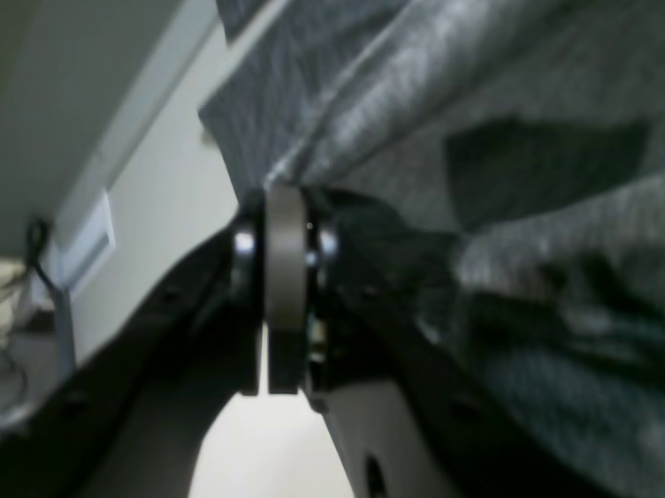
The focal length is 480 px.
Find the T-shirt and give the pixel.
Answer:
(592, 67)

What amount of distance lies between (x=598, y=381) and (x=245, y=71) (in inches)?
10.87

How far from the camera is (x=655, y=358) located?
6.12 inches

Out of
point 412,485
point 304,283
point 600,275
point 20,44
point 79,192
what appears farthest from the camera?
point 79,192

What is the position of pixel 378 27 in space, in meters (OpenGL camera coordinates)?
(0.023, 0.119, -0.263)

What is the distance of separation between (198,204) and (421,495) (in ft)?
1.097

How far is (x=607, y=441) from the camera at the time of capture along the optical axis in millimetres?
171

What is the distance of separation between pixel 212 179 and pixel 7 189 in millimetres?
314

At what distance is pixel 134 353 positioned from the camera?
0.069 meters

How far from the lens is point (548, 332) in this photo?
173 millimetres

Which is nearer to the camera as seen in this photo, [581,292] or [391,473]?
[391,473]

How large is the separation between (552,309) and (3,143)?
0.519 meters

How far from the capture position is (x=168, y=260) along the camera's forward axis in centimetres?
39.0

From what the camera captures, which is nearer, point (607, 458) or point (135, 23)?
point (607, 458)

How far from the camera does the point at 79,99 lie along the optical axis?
0.454 meters

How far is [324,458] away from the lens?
0.254 meters

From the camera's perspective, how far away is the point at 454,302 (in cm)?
18.5

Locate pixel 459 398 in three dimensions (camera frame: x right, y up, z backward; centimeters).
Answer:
(1.7, -2.0, -6.7)
